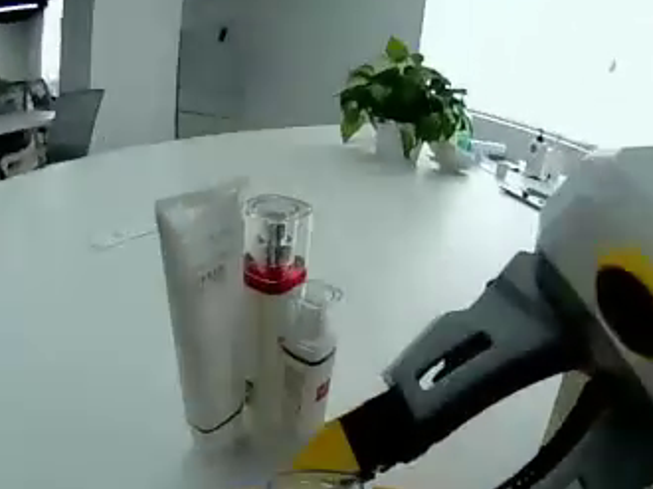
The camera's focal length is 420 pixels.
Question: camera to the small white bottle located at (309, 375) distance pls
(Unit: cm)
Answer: About 25.1 centimeters.

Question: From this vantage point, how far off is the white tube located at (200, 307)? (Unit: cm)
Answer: Estimated at 20.5 centimeters.

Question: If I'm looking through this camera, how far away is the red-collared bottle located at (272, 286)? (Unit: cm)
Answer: 24.5 centimeters.

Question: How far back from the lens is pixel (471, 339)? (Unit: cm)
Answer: Estimated at 12.6 centimeters.

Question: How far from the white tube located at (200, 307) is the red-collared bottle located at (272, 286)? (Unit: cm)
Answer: I get 5.2 centimeters.

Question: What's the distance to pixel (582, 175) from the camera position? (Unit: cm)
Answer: 7.6 centimeters, roughly.

